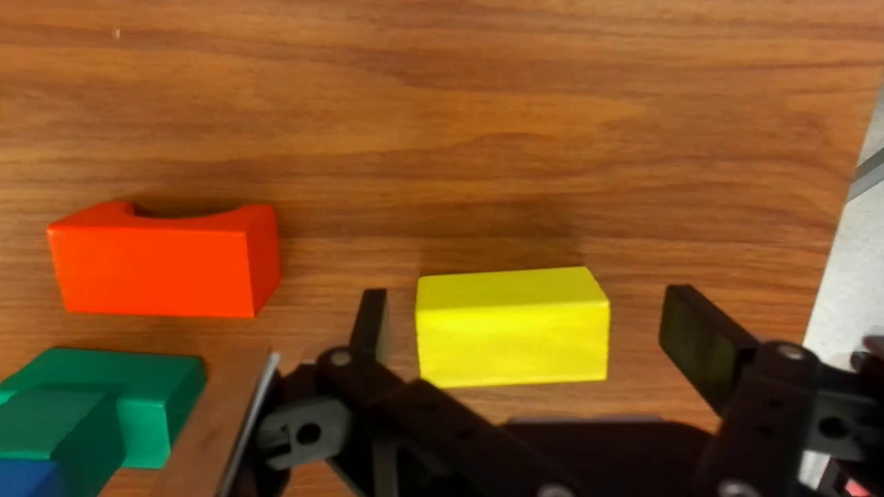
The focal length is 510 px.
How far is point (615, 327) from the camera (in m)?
0.190
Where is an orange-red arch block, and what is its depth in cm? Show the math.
Location: (155, 273)
Opposite edges: (161, 315), (164, 218)
Apparent span = sqrt((164 - 161)**2 + (315 - 218)**2) = 97 px
Physical span ~ 3.1 cm
Depth = focal length * physical span / apparent span = 510 * 3.1 / 97 = 16.3 cm
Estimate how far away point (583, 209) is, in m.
0.175
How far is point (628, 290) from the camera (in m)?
0.185
